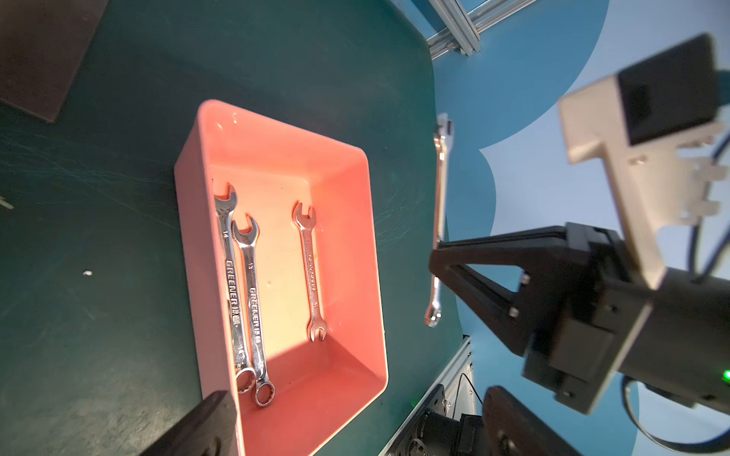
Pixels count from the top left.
Q: How much left-right adjustment before the fingers are lined up with the larger wrench at column 224, row 205?
A: Left 0.119 m.
Q: Operator question: how far should I jog the arm left/right and up/down to center on the salmon-pink storage box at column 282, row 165?
A: Left 0.080 m, up 0.031 m.
Q: How far ahead of the fingertips, along the gripper's axis, is the larger wrench at column 224, row 205?
A: 0.147 m.
Q: how much up/down does the arm need to go, in the gripper frame, to face the larger wrench at column 224, row 205 straight on
A: Up 0.011 m.
Q: Along the direction of approach, how far does the salmon-pink storage box lie ahead of the tips?
A: 0.198 m.
